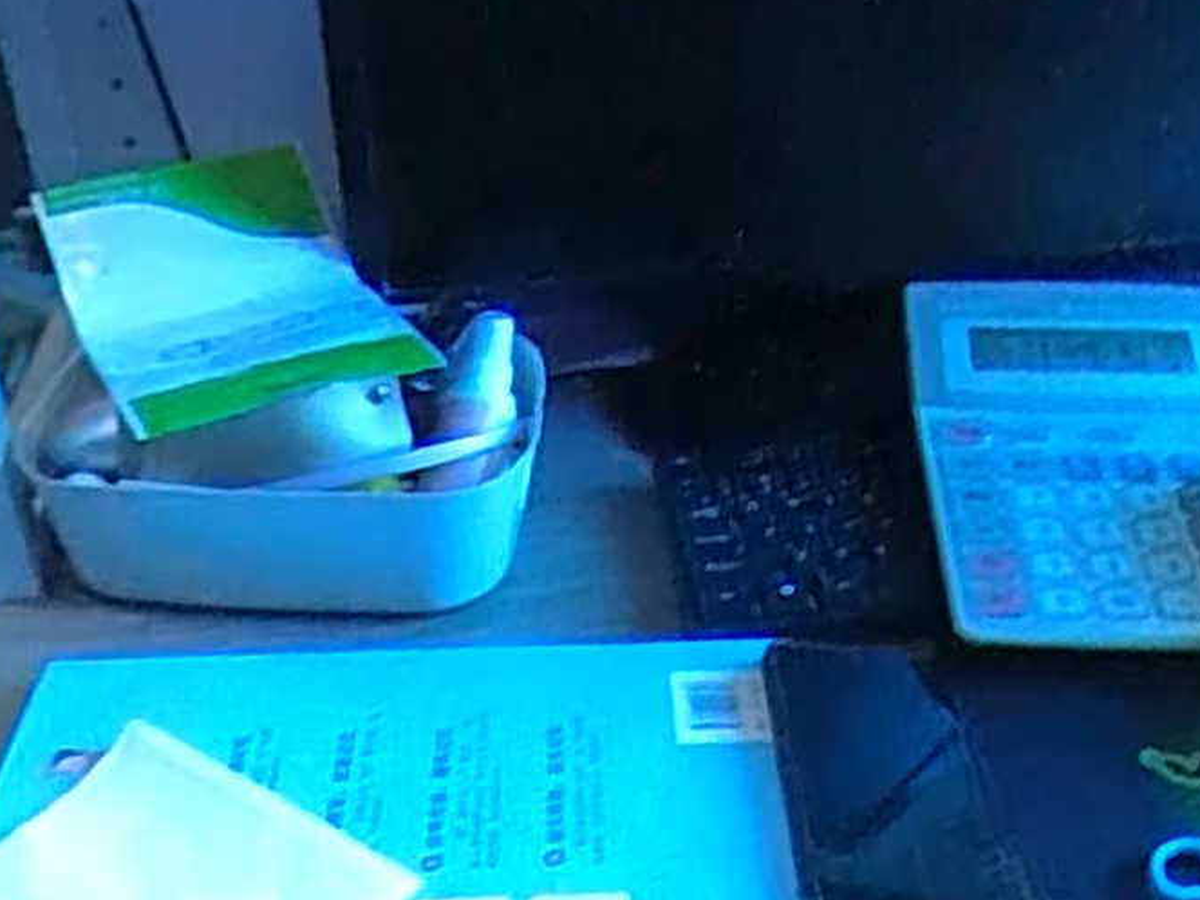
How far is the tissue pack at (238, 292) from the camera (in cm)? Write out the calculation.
Edges: (111, 401), (416, 327)
Actual span: about 12.9 cm
Apparent span = sqrt((416 - 111)^2 + (401 - 327)^2) = 314 px
Focal length: about 1390 px
Depth = focal length * actual span / apparent span = 1390 * 12.9 / 314 = 57.1 cm
